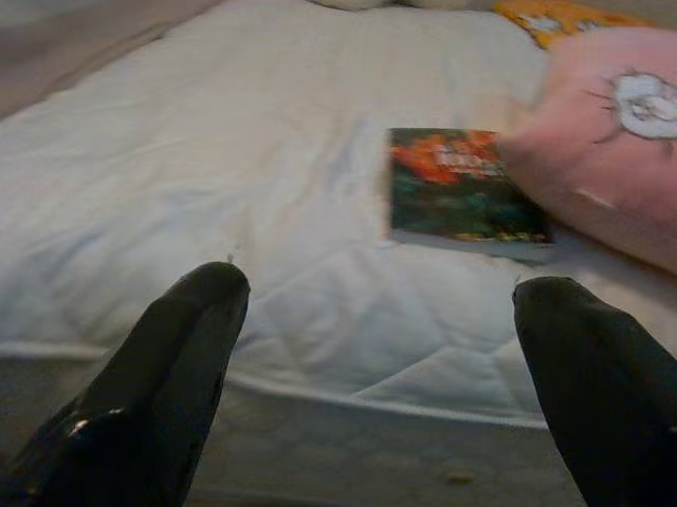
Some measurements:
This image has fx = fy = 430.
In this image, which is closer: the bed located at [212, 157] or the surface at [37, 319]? surface at [37, 319]
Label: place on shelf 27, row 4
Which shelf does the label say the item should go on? The label says it should go on shelf 27.
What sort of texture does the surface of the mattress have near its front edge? Quilted, with stitched lines
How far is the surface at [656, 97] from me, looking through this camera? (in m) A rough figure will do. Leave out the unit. 0.35
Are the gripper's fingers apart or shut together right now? The gripper is open, with its two fingers well apart.
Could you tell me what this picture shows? Two black gripper fingers reach toward a white mattress with a dark book lying on it beside a pink cushion with a cartoonish face.
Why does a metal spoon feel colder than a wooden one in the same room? Metal conducts heat away from your hand faster than wood does.
